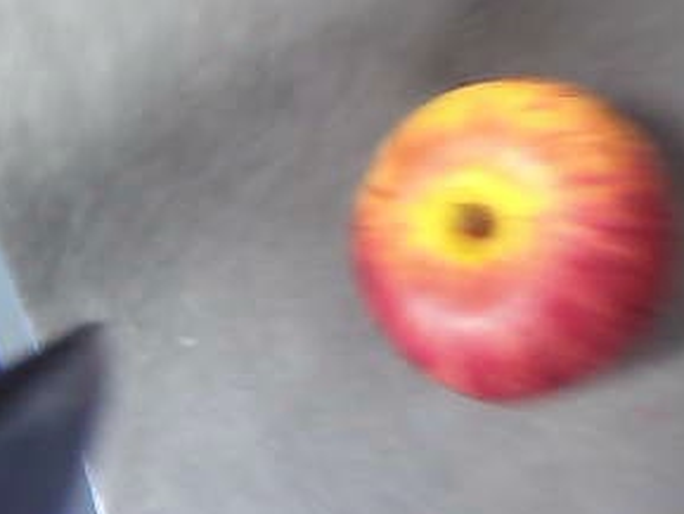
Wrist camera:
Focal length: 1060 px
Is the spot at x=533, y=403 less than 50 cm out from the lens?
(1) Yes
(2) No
(1) Yes
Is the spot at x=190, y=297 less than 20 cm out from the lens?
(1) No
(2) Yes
(1) No
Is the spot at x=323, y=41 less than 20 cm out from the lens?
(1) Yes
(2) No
(2) No
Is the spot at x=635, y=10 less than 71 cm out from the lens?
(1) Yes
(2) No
(1) Yes
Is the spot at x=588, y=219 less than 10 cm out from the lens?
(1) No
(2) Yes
(1) No
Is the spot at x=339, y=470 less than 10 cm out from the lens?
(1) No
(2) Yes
(1) No
